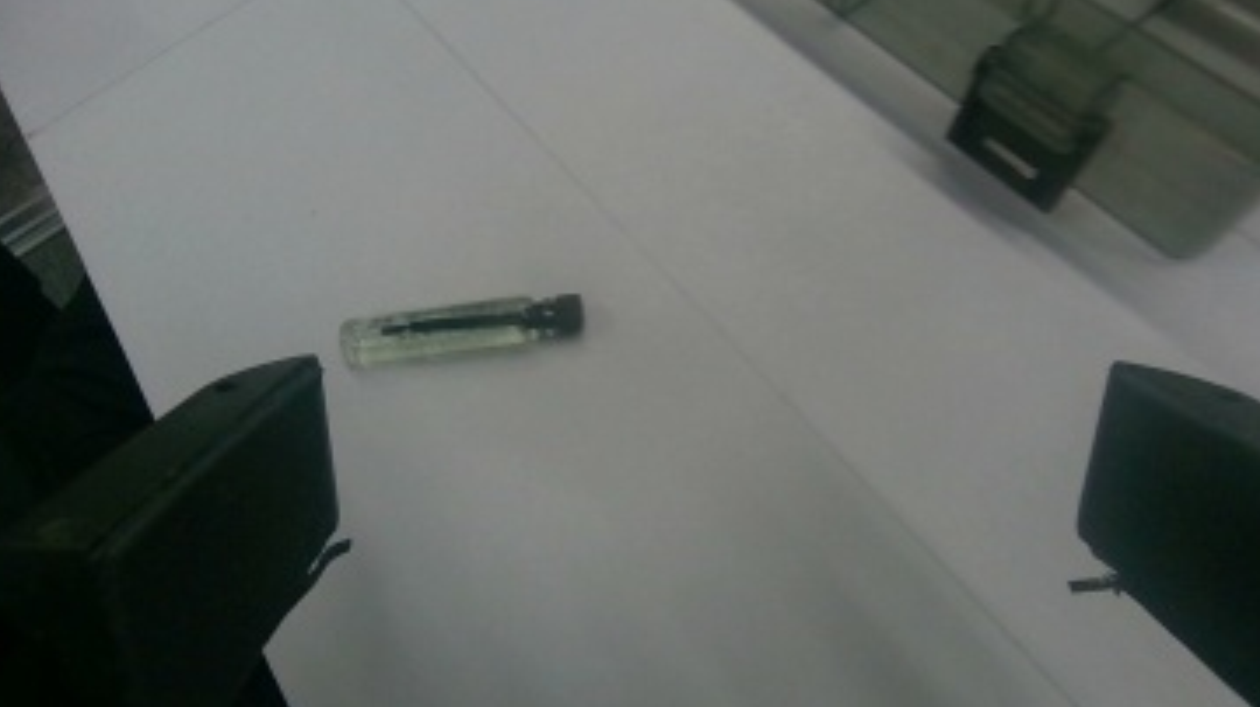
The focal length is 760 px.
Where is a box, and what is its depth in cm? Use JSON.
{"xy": [1153, 89], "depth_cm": 12.5}
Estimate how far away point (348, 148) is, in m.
0.19
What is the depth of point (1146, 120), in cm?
13.0
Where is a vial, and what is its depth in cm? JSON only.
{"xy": [463, 330], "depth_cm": 16.0}
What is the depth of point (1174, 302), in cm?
14.7
